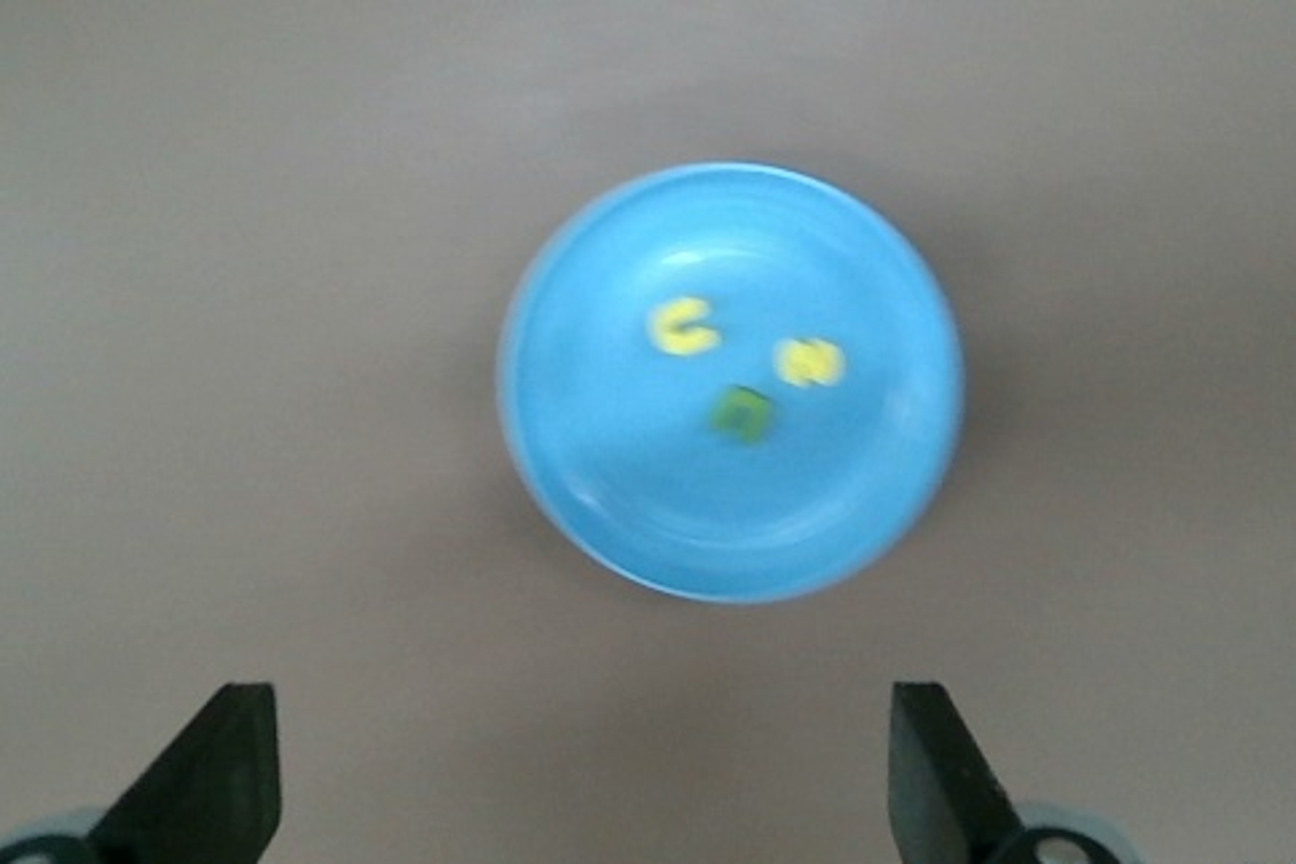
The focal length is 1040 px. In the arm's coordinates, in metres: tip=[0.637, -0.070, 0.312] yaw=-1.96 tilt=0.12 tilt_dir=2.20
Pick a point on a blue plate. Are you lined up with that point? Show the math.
Blue plate: at (731, 347)
Spot straight below the gripper: (673, 320)
Error right in the picture: about 0.026 m
Error up in the picture: about -0.013 m
Picture right, in the arm's axes = (cos(yaw), sin(yaw)) = (cos(-1.96), sin(-1.96)) = (-0.379, -0.925)
Picture up, in the arm's axes = (-sin(yaw), cos(yaw)) = (0.925, -0.379)
Move = error right * picture right + error up * picture up = 0.026 * (-0.379, -0.925) + (-0.013) * (0.925, -0.379) = (-0.022, -0.019) m
Target = tip + move = (0.637, -0.070) + (-0.022, -0.019) = (0.615, -0.089) m
Distance to move = sqrt((-0.022)^2 + (-0.019)^2) = 0.029 m
Lined up (within 0.02 m)? 0.029 >= 0.02, so no
